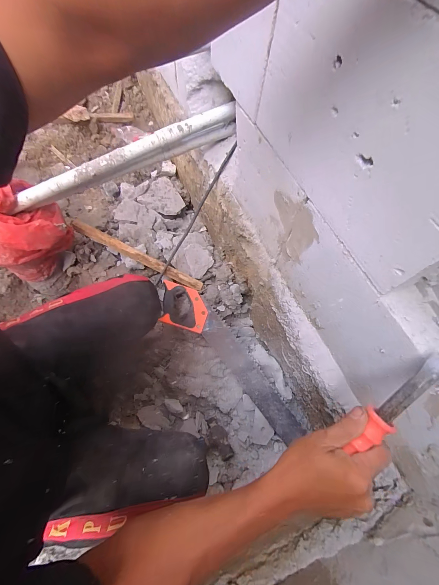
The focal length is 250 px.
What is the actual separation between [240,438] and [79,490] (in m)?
0.364

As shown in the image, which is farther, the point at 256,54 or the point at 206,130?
the point at 206,130

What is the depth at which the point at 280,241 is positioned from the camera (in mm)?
482

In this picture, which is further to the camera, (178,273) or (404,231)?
(178,273)

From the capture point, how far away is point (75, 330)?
44.8 centimetres

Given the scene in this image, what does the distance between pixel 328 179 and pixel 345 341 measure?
25.6 cm

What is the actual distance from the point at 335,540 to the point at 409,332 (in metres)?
0.309

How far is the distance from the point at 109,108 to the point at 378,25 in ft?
3.872

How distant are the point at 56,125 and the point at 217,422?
49.75 inches

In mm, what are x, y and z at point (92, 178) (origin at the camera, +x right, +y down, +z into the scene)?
(-287, -257, 567)

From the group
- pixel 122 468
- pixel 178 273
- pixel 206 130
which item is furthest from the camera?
pixel 178 273

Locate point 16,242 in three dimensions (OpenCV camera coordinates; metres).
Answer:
(-0.415, -0.102, 0.512)

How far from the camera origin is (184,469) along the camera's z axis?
0.410m

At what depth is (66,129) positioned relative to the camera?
1.017m

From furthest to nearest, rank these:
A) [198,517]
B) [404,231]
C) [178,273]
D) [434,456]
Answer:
1. [178,273]
2. [434,456]
3. [198,517]
4. [404,231]

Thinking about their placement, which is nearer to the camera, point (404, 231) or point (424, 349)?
point (404, 231)

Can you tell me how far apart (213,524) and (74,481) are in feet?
0.807

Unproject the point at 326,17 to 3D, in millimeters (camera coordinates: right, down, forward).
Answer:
(108, -278, 253)

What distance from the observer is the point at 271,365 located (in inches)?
25.47

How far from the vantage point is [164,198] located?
0.826 m

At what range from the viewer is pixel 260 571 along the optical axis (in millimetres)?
354

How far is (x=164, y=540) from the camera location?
0.901ft

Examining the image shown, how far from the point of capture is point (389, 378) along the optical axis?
1.126 ft
